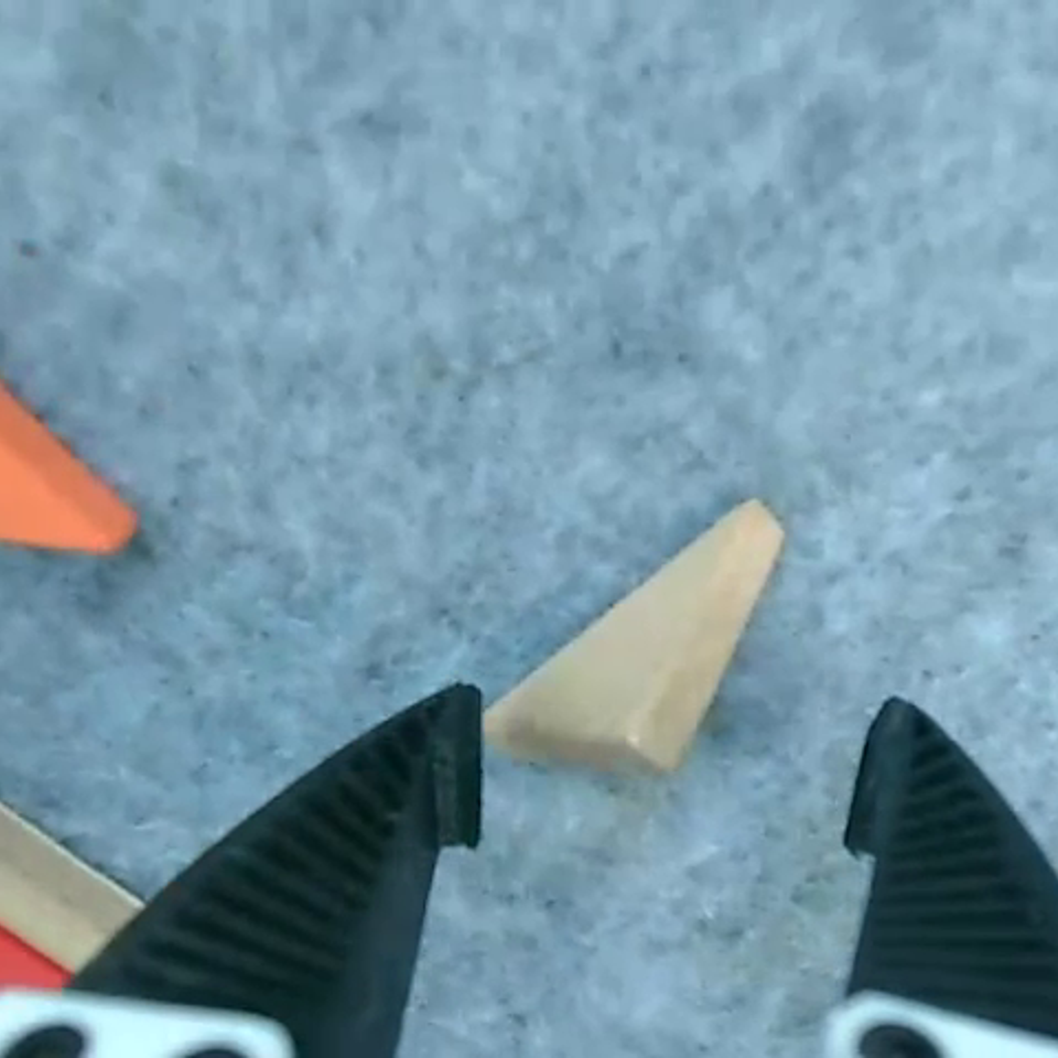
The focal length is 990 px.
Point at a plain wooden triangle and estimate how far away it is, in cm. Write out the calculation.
Position in the image: (651, 649)
Edge pixels: (613, 607), (702, 717)
Size in pixels = √((702 - 613)² + (717 - 607)²) = 141 px
Actual size ≈ 1.7 cm
Distance from the camera = focal length · actual size / size in pixels = 990 · 1.7 / 141 = 11.9 cm
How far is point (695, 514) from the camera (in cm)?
12.3
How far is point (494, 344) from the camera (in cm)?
11.5
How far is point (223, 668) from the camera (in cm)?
13.3
